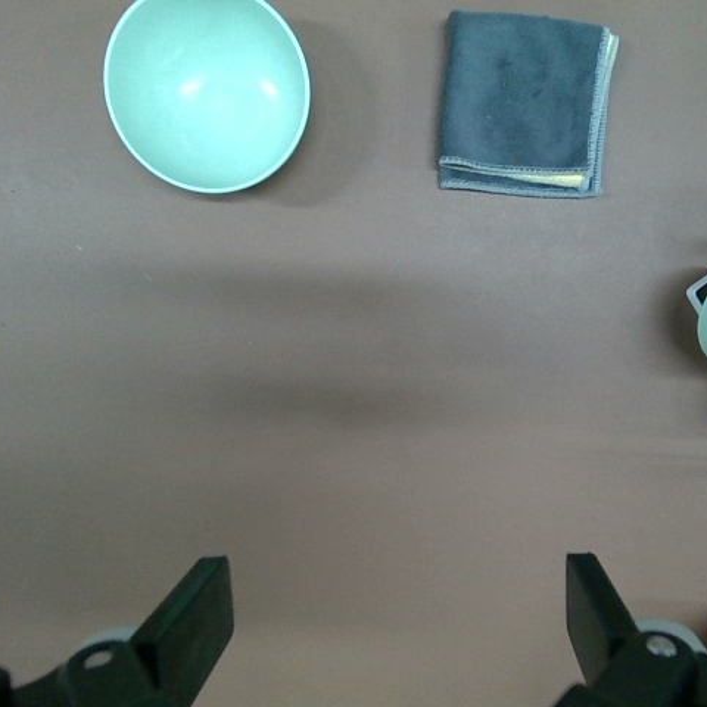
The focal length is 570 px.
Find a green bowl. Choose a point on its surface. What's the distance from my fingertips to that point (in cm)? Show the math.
Where the fingertips would meet: at (400, 563), depth ≈ 16.4 cm
Green bowl: at (206, 80), depth ≈ 41.1 cm
Ahead = object depth - fingertip depth = 41.1 - 16.4 = 24.7 cm
Right of the fingertips ≈ -15.7 cm
Down from the fingertips ≈ -26.0 cm
Total distance = √(ahead² + right² + down²) = √(24.7² + (-15.7)² + (-26.0)²) = 39.1 cm
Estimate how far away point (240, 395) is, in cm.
46.8
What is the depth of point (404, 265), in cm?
45.0
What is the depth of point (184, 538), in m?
0.49
